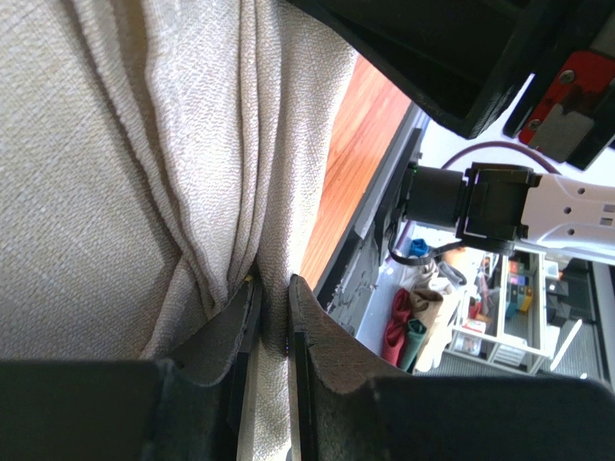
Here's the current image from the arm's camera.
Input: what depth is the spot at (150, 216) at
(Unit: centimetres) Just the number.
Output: 9.7
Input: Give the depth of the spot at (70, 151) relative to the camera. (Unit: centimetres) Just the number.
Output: 7.2
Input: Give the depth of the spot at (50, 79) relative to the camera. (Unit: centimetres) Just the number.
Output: 6.6
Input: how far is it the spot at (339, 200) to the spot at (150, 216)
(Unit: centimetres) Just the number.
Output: 18.4
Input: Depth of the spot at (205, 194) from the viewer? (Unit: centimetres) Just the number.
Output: 10.6
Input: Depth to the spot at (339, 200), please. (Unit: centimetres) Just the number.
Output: 27.1
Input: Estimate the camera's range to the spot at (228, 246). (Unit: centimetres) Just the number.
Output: 12.4
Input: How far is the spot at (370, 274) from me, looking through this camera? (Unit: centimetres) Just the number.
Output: 41.8
